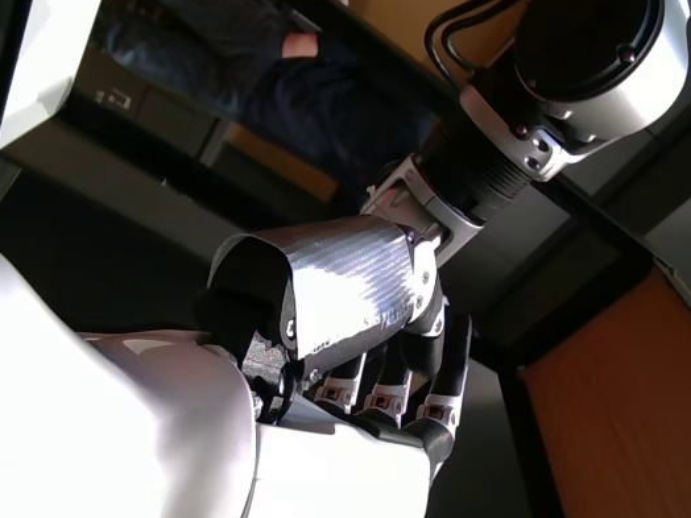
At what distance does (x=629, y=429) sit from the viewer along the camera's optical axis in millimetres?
607

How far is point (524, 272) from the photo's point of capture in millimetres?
2519

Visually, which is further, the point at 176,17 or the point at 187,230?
the point at 187,230

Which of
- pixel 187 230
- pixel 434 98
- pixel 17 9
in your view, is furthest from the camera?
pixel 187 230

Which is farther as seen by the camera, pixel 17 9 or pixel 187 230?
pixel 187 230

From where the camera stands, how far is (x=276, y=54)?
1.47m

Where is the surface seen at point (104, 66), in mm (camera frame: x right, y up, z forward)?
(-795, 636, 1742)

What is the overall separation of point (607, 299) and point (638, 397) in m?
0.18

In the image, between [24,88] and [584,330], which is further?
[584,330]

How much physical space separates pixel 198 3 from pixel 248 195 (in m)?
0.99

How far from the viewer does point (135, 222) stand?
2.09 metres

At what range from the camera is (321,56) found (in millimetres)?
1501

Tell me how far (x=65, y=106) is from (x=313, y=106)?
94.0cm

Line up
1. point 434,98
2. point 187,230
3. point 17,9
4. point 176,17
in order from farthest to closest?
1. point 187,230
2. point 176,17
3. point 434,98
4. point 17,9

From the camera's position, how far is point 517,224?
7.863 ft

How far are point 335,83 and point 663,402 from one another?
1.22 m

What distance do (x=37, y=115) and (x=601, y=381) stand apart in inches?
30.38

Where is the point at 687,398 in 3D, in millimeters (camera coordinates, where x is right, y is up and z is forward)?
(377, -154, 553)

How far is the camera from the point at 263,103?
1.51 metres

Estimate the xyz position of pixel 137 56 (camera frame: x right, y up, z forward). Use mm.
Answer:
(-584, 572, 1484)

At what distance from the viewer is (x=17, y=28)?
440mm

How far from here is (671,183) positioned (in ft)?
6.69

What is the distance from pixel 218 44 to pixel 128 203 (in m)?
0.83
